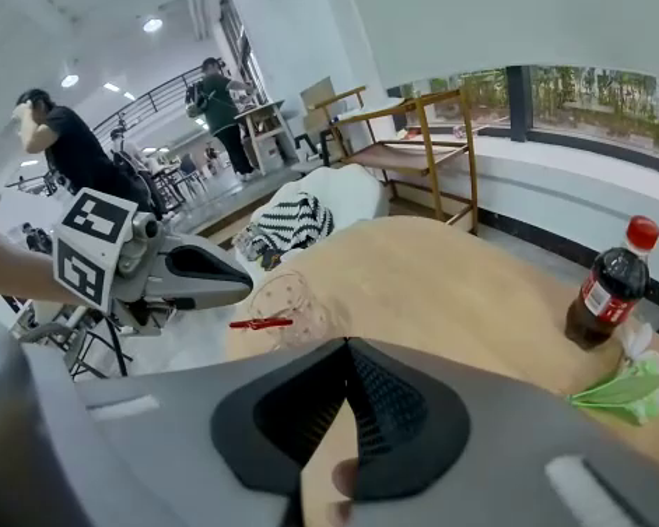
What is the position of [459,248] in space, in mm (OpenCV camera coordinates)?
(227, -22, 329)

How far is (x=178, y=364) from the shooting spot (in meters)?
1.033

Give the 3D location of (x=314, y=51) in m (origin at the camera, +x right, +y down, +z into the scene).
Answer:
(-0.158, -1.631, 1.155)

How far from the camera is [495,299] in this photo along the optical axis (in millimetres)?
241

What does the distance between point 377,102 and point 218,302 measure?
984 millimetres

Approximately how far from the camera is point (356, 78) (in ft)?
3.434

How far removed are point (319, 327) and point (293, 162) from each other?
248.3 centimetres

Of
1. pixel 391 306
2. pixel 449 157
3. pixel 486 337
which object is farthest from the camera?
pixel 449 157

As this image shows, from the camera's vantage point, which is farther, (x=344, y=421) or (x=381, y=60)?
(x=381, y=60)

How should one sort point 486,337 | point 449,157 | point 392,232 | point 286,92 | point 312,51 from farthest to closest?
point 286,92, point 312,51, point 449,157, point 392,232, point 486,337

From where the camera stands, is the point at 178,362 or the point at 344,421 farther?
the point at 178,362

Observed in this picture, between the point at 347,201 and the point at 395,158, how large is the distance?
0.293m

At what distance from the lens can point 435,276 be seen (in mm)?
313

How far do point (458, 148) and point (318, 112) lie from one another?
1510 mm

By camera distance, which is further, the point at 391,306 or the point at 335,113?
the point at 335,113

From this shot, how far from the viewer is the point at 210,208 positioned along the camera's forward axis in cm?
216.9

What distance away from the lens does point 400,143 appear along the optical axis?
0.991 m

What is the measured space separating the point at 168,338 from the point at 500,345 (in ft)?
5.352

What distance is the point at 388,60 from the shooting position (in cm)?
92.0

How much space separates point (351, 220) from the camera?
813mm

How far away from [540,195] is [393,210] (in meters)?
0.803

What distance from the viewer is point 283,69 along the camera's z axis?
1.765m

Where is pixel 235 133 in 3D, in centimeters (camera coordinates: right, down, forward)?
(-111.7, -146.1, 206.8)
